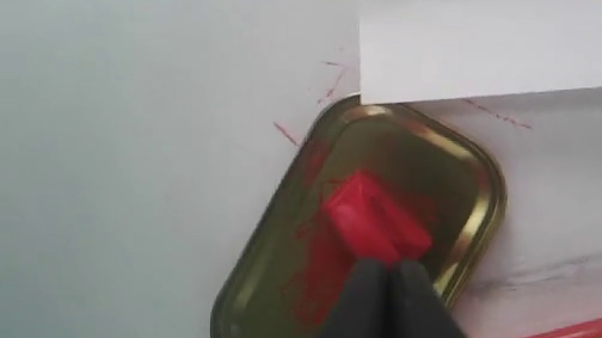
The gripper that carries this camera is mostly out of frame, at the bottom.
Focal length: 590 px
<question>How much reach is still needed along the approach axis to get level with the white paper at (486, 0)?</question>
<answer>Still 151 millimeters.</answer>
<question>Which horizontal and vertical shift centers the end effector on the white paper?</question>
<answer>Just 44 millimeters right and 53 millimeters up.</answer>
